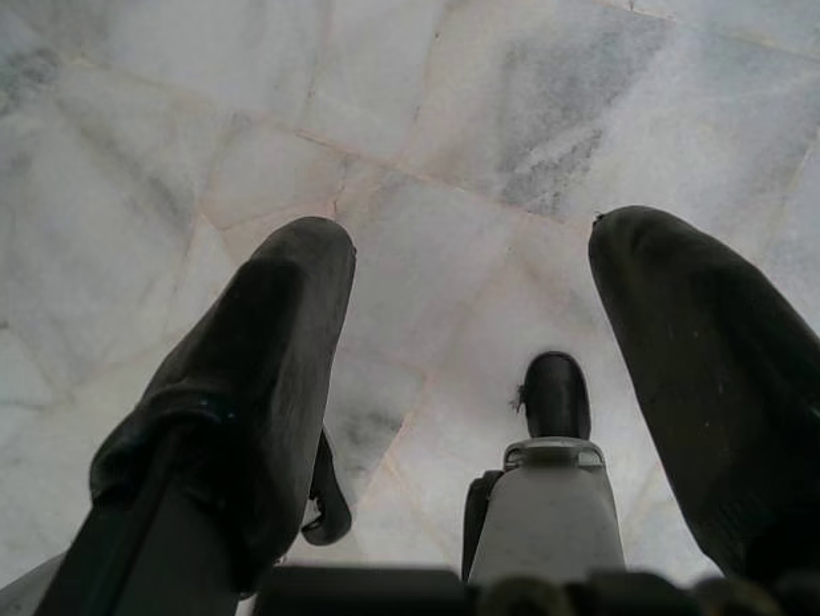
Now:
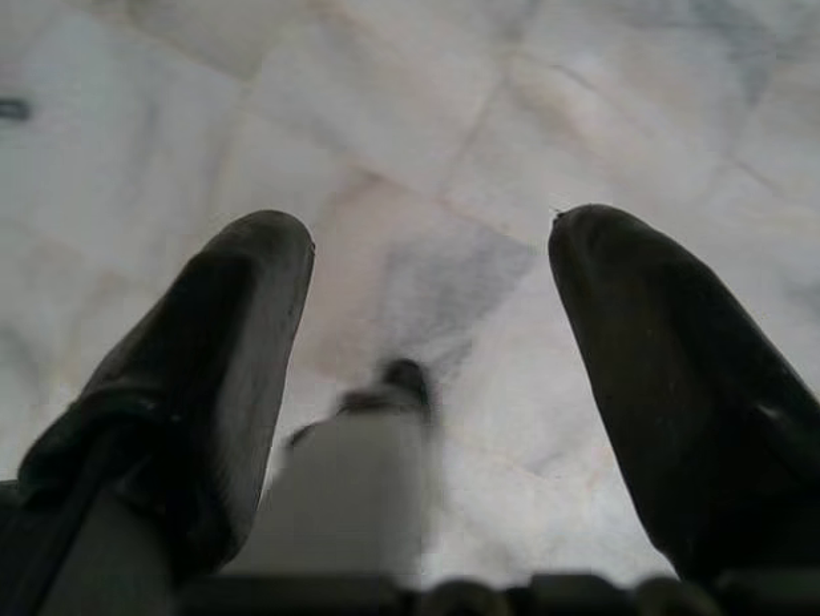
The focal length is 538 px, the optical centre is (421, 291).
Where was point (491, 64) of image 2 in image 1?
out of view
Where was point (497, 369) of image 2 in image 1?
[632, 156]
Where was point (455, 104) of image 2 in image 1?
out of view
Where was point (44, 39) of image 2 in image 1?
out of view
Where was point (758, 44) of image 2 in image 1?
out of view
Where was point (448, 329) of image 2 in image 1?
[576, 121]
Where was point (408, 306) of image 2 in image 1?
[531, 103]
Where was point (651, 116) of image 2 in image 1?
out of view
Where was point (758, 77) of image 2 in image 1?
out of view
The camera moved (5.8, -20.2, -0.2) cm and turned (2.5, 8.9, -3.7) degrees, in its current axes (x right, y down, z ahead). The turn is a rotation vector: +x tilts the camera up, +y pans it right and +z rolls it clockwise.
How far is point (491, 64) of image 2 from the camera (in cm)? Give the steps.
Same point in image 1: out of view, so can't triangulate
Estimated depth ~ 64.8 cm
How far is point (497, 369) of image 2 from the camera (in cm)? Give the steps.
Same point in image 1: (632, 156)
Lens distortion: small
Corrected for the turn = (632, 156) rotated by (-2.5, -8.9, 3.7) degrees = (546, 197)
Shift in y = 197 - 369 = -172 px
Pixels from centre = 197 - 291 = -94 px
Depth = (focal length * move down - pixels from centre * move ahead) / shift = (538 * (-20.2) - (-94) * (-0.2)) / (-172) = (-10867.6 - 18.8) / (-172) = -10886.4 / (-172) = 63.3 cm
